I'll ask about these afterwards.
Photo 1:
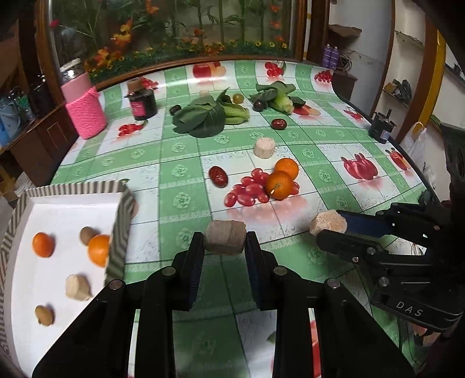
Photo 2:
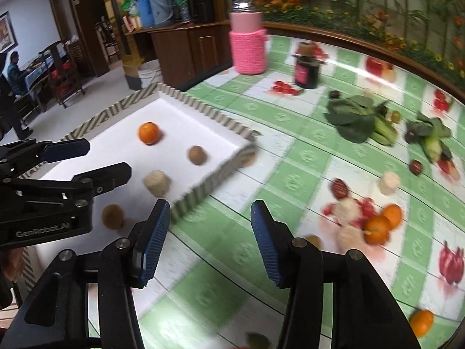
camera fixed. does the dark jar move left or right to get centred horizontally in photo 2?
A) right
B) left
B)
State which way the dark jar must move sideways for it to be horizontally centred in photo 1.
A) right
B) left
A)
